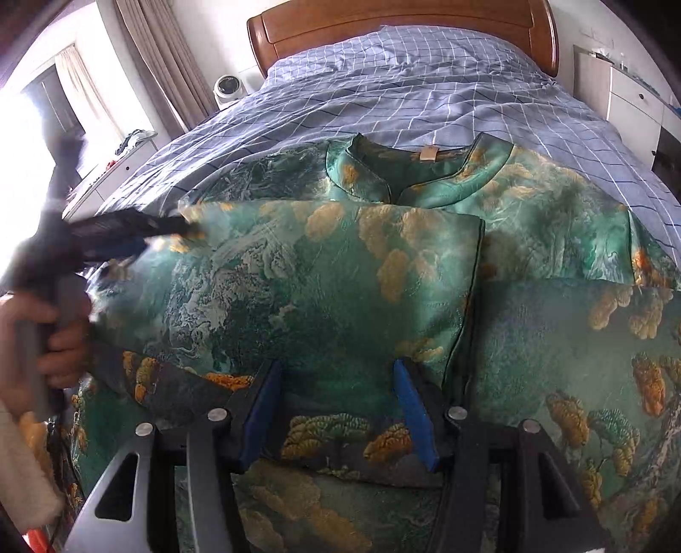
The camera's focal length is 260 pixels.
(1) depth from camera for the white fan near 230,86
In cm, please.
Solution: It's roughly 140.1cm from the lens.
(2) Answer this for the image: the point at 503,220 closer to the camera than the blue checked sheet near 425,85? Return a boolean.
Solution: true
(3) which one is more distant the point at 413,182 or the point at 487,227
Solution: The point at 413,182 sits farther back.
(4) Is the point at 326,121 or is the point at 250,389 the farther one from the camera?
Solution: The point at 326,121 is the farther one.
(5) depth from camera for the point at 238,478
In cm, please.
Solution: It's roughly 8.9cm from the lens.
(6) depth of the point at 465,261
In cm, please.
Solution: Close to 10.2cm.
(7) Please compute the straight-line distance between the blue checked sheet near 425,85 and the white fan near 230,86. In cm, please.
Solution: They're about 176.7cm apart.
